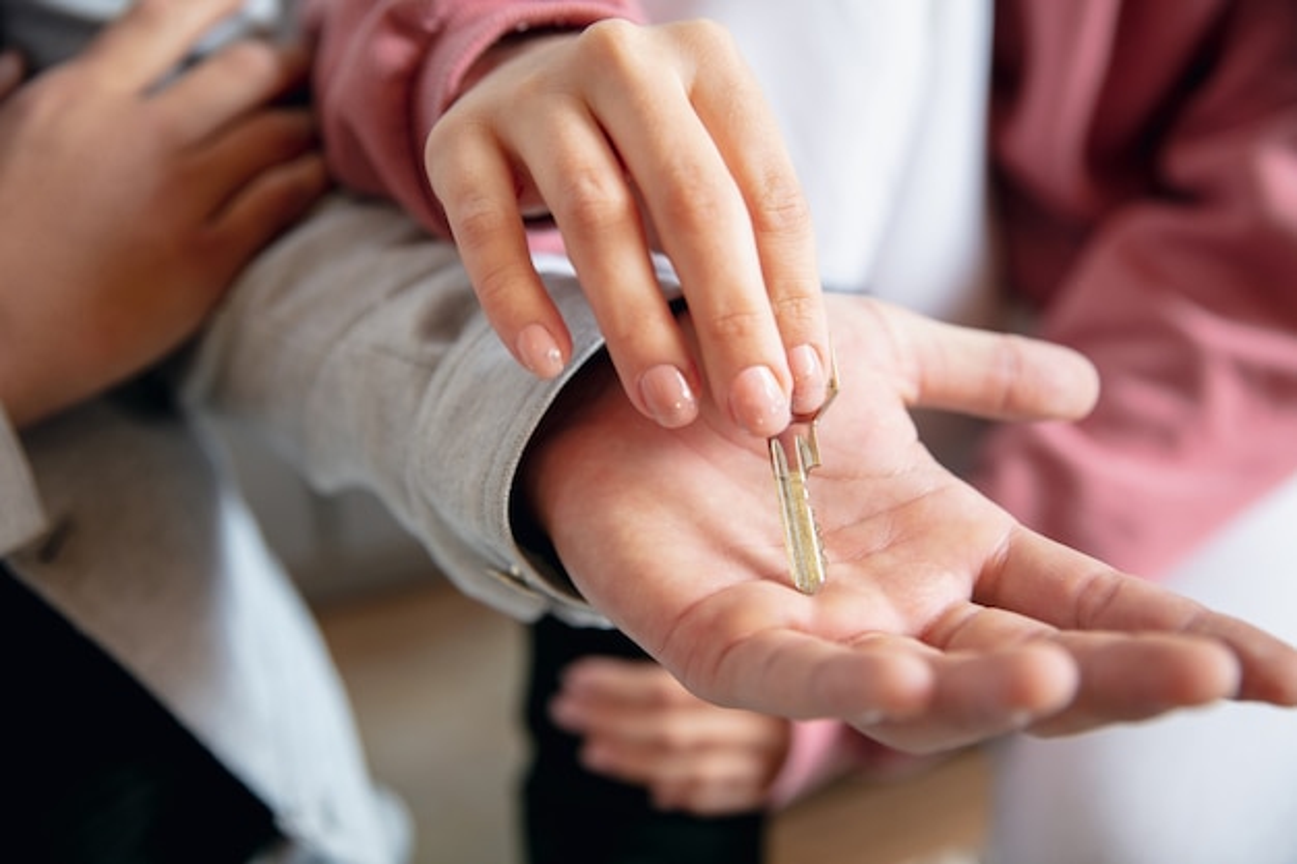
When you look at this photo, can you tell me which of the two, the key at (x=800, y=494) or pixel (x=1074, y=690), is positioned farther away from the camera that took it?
The key at (x=800, y=494)
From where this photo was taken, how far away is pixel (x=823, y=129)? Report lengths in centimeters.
56.0 cm
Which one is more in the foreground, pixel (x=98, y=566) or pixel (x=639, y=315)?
Pixel (x=639, y=315)
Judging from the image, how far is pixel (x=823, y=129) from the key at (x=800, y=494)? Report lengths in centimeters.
14.5 cm
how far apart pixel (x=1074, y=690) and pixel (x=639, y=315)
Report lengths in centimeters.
13.6 cm
